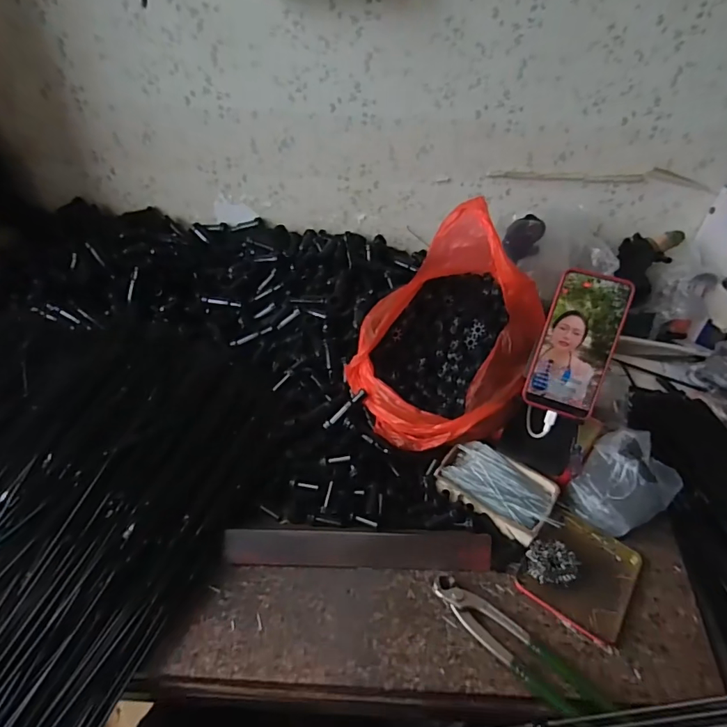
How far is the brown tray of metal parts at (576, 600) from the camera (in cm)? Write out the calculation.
Opposite edges: (517, 573), (620, 633)
True span across the view ~ 12.6 cm
Span in the image = sqrt((620 - 517)**2 + (633 - 573)**2) = 119 px
Focal length ~ 470 px
Depth = focal length * true span / span in the image = 470 * 12.6 / 119 = 49.8 cm
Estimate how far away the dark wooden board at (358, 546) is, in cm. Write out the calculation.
Opposite edges: (224, 546), (491, 551)
True span across the view ~ 28.7 cm
Span in the image = sqrt((491 - 224)**2 + (551 - 546)**2) = 267 px
Depth = focal length * true span / span in the image = 470 * 28.7 / 267 = 50.5 cm
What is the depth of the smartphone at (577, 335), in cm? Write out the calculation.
Opposite edges: (601, 274), (553, 411)
True span across the view ~ 16.5 cm
Span in the image = sqrt((601 - 553)**2 + (411 - 274)**2) = 145 px
Depth = focal length * true span / span in the image = 470 * 16.5 / 145 = 53.5 cm
